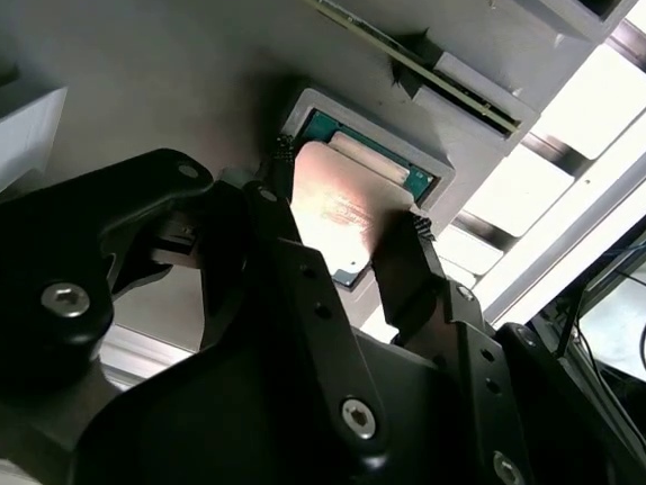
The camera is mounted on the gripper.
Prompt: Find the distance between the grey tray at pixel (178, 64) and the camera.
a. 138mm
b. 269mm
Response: a

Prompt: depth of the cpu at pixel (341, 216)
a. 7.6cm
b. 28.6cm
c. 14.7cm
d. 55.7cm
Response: c

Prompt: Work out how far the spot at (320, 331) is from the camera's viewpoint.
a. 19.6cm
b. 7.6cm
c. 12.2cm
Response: b

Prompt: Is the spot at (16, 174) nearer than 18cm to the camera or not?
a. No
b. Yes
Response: b

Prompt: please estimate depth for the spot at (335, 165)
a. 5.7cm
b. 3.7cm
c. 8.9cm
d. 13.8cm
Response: d

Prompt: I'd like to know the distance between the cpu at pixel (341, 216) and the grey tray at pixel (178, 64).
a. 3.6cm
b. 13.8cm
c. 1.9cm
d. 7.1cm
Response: d

